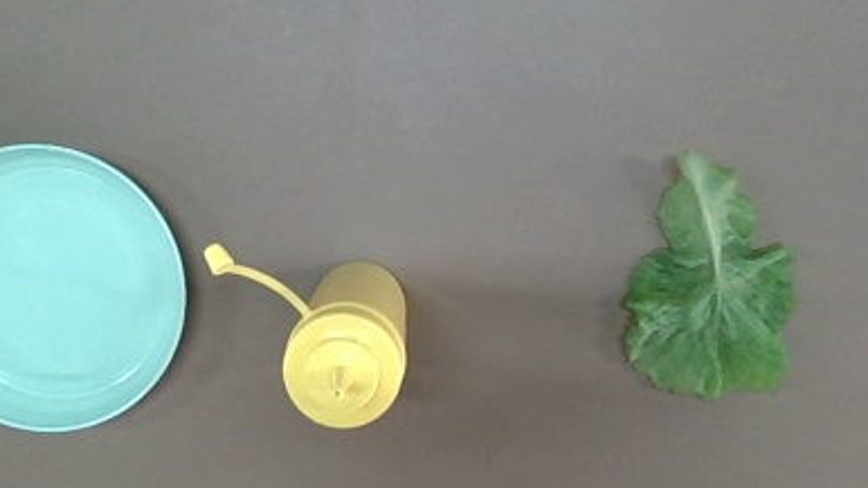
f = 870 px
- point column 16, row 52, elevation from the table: 0.00 m
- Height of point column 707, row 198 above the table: 0.02 m
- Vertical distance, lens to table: 0.60 m
